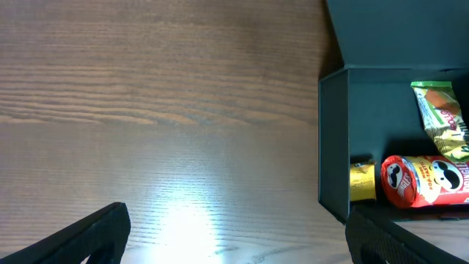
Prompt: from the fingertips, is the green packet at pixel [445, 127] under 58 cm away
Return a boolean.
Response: true

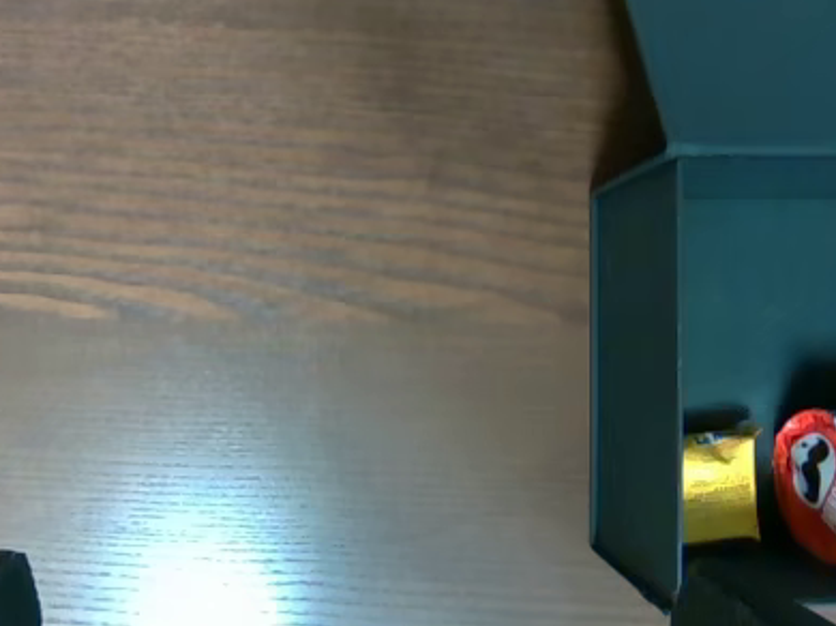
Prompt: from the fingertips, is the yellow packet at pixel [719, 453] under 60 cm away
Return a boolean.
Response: true

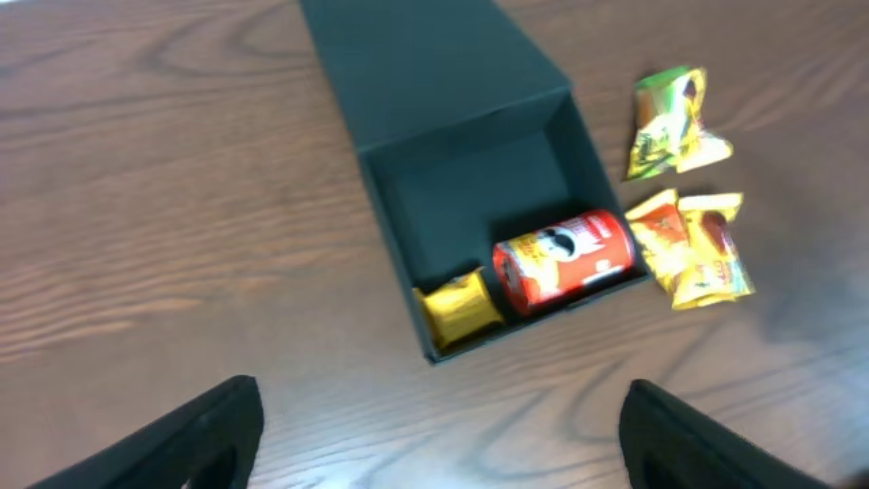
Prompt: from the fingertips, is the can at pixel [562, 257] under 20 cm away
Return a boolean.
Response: false

